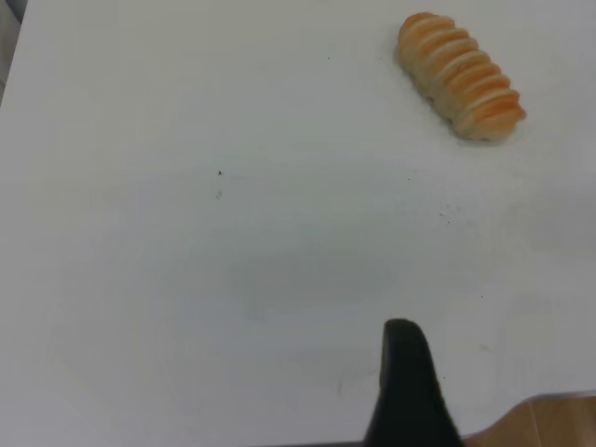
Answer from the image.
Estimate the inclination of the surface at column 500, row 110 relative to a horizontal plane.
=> 16 degrees
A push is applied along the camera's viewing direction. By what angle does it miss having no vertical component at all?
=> 63 degrees
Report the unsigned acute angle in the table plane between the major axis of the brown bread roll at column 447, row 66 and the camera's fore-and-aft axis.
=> 24 degrees
